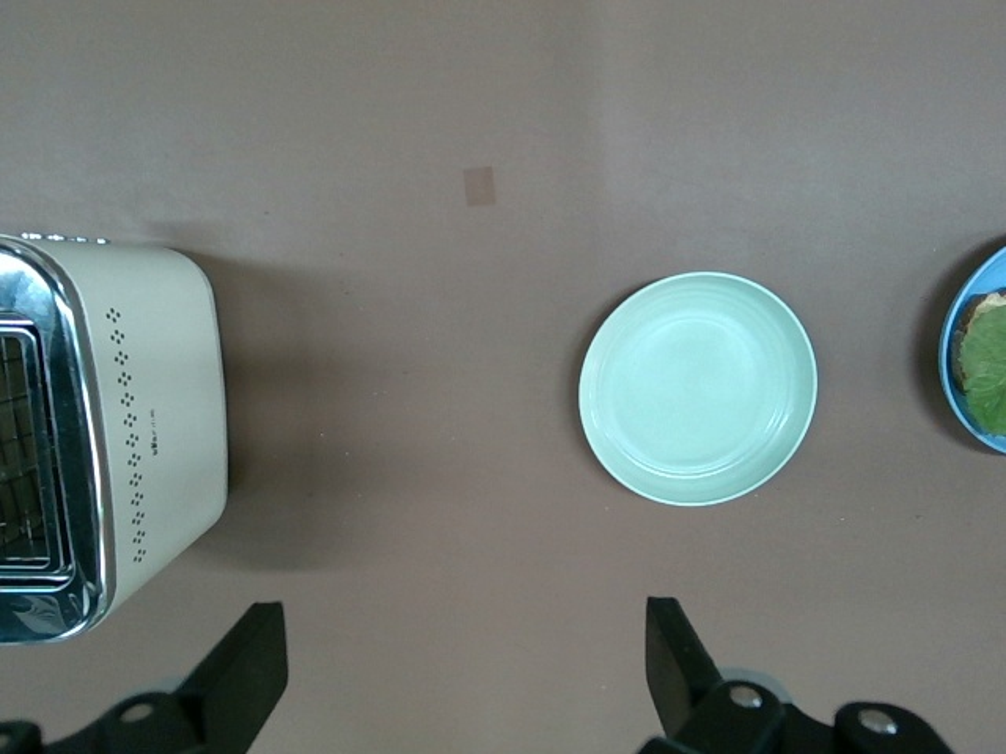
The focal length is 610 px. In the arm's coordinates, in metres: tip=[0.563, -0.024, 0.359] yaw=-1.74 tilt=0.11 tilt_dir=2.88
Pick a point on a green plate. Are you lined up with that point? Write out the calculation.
Green plate: pixel (700, 373)
Going straight down, the gripper lands at: (500, 374)
Gap right in the image ≈ 0.170 m
Gap up in the image ≈ 0.000 m
Image right, in the arm's axes = (cos(yaw), sin(yaw)) = (cos(-1.74), sin(-1.74)) = (-0.168, -0.986)
Image up, in the arm's axes = (-sin(yaw), cos(yaw)) = (0.986, -0.168)
Move = gap right × image right + gap up × image up = 0.170 × (-0.168, -0.986) + 0.000 × (0.986, -0.168) = (-0.029, -0.168) m
Goal = tip + move = (0.563, -0.024) + (-0.029, -0.168) = (0.534, -0.192) m
Distance to move = √((-0.029)² + (-0.168)²) = 0.170 m
Lined up (within 0.02 m)? 0.170 ≥ 0.02, so no
